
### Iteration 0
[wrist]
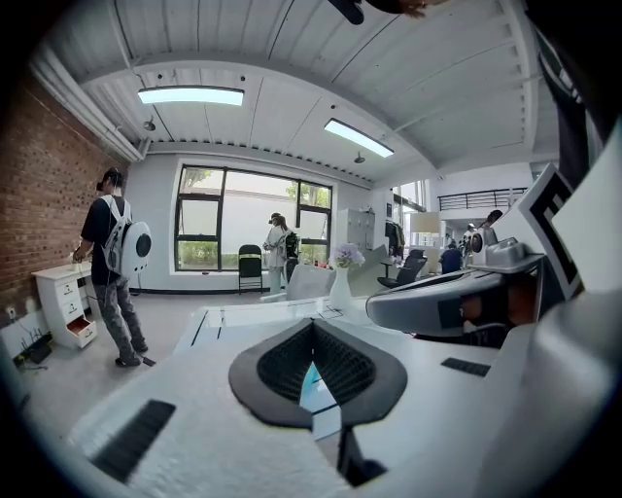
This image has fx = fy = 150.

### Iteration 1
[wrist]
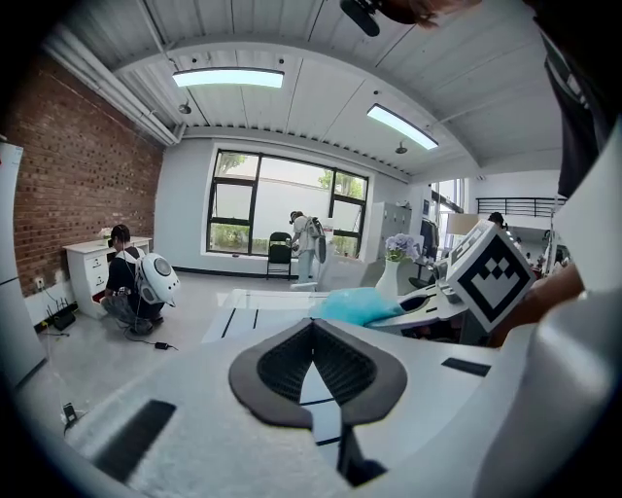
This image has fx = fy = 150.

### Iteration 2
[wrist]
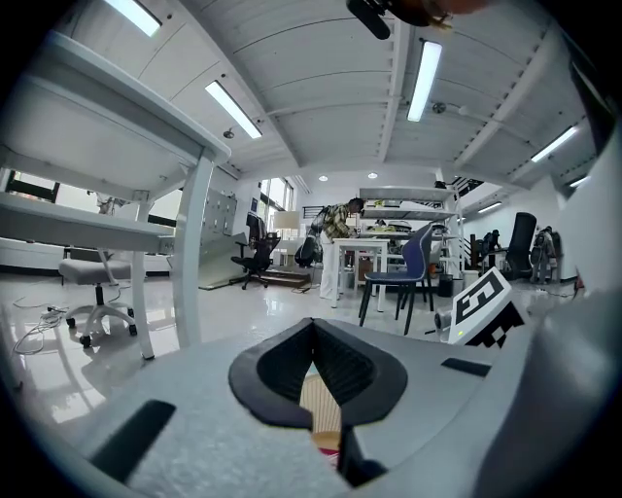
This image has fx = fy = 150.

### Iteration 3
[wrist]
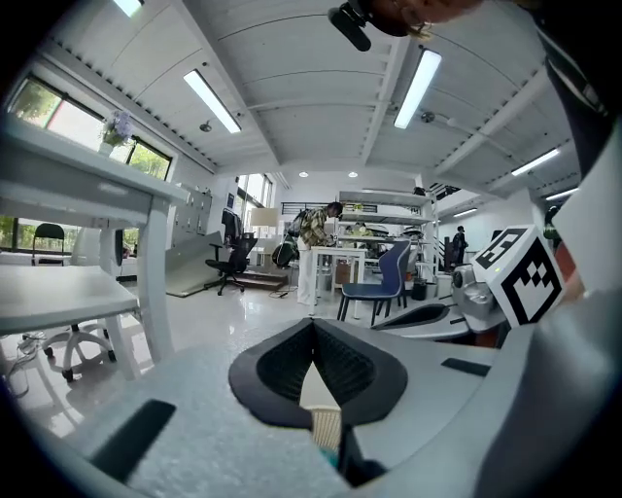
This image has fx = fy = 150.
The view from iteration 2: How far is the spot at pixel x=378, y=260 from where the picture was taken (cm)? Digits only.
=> 236
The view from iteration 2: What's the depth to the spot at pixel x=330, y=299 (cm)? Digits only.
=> 188
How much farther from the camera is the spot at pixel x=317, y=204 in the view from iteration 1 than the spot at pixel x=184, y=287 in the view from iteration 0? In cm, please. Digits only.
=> 103
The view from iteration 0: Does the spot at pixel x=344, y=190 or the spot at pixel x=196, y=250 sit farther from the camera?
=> spot at pixel x=344, y=190
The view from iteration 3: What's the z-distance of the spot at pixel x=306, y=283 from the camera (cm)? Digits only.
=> 188
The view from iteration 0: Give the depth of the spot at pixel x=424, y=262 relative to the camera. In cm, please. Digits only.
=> 218
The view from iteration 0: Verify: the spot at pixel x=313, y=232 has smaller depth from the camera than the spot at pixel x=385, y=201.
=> Yes.
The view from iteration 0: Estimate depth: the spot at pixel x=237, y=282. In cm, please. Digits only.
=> 267
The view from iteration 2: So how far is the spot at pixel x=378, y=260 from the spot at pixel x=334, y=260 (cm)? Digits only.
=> 117
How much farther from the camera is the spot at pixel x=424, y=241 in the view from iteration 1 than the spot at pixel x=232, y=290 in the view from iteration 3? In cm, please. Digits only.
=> 119
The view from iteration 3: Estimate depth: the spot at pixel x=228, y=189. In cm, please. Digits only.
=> 420
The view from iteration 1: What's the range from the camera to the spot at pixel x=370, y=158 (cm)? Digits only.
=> 298
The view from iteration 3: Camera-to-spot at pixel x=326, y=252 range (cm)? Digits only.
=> 157
